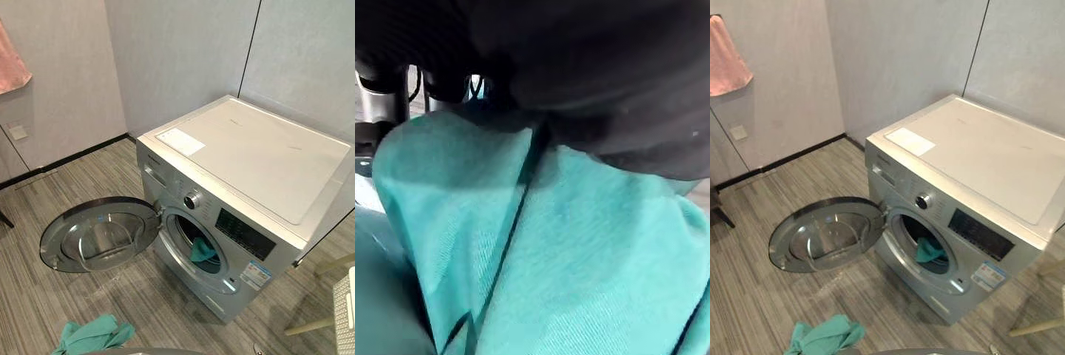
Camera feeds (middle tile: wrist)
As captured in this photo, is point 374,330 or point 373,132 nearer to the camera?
point 374,330

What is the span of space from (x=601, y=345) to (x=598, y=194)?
0.041 m

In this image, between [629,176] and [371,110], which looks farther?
[371,110]

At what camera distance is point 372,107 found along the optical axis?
0.119 metres

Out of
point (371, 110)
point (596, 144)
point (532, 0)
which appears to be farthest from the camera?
point (371, 110)

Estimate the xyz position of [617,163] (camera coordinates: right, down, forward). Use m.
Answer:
(0.021, -0.003, 0.073)

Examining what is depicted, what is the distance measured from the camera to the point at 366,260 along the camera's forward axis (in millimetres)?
95

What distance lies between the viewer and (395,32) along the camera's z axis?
0.215 feet

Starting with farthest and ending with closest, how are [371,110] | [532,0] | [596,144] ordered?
[371,110] > [596,144] > [532,0]

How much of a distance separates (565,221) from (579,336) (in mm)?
31

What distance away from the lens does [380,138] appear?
0.129 metres

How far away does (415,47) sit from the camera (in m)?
0.068

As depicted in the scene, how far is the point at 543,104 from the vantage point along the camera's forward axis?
0.206 feet

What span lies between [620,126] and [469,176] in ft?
0.118

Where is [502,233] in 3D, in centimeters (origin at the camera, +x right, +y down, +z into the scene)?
(-0.8, 1.4, 7.0)

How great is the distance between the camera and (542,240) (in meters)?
0.070

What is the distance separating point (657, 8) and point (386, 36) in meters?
0.060

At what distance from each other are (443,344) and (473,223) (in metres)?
0.037

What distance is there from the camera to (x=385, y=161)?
6.8 centimetres

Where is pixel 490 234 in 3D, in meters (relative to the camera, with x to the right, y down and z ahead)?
(-0.011, 0.014, 0.070)

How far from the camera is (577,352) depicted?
0.243 feet

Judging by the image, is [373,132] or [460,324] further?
[373,132]

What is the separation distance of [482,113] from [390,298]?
0.069 m
